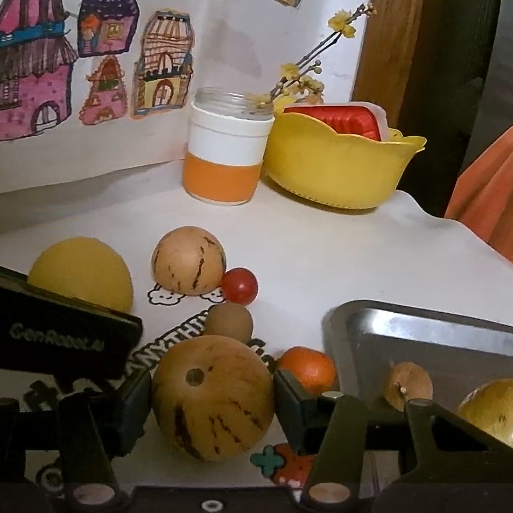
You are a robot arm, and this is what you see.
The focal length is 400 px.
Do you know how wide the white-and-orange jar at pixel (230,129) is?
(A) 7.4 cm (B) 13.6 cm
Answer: A
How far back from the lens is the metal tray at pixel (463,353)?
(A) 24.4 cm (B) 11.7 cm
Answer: A
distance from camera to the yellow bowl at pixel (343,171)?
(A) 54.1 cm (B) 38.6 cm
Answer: B
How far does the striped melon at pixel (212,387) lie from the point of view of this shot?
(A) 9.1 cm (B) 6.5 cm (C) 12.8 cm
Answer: C
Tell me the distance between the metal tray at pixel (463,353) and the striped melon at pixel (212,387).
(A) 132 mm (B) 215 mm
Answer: B
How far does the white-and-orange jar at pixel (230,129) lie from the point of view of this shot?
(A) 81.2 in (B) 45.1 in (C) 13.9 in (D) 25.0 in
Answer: C
